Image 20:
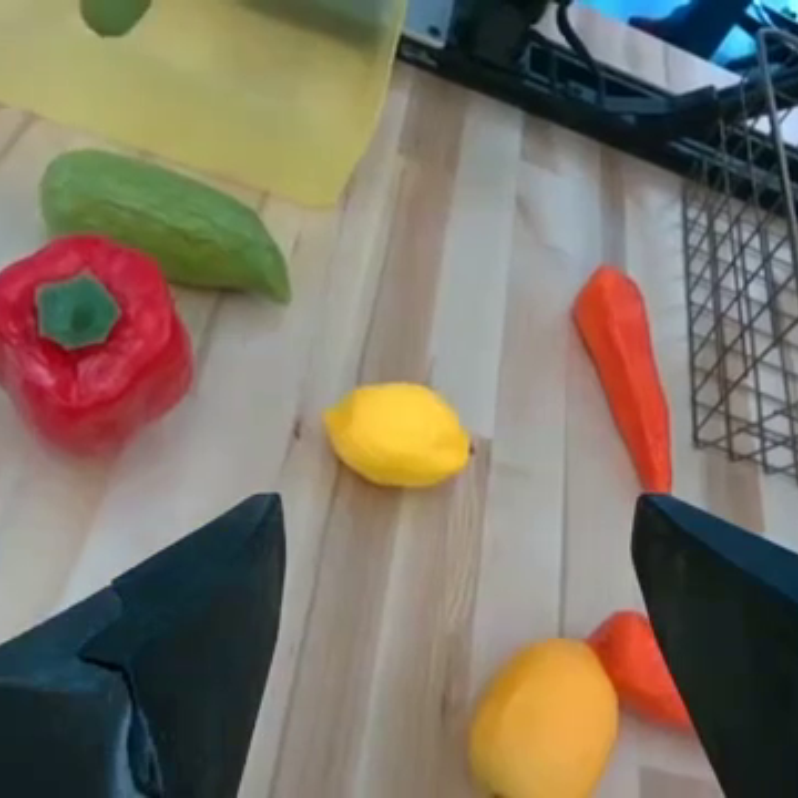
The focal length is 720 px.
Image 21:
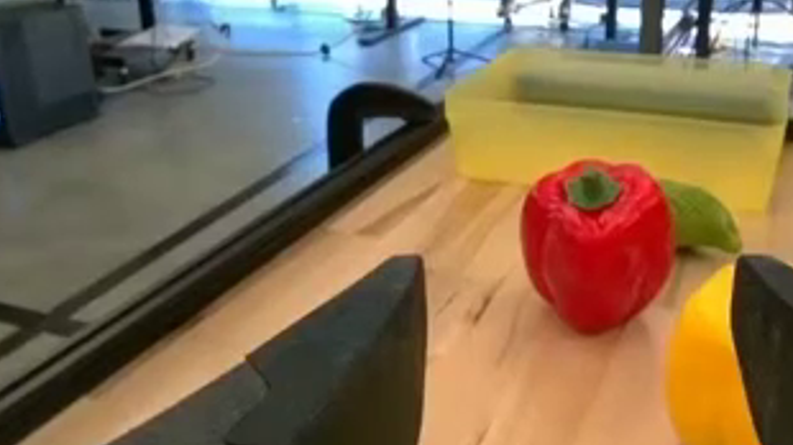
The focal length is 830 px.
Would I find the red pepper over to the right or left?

Right.

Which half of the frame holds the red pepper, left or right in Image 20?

Left.

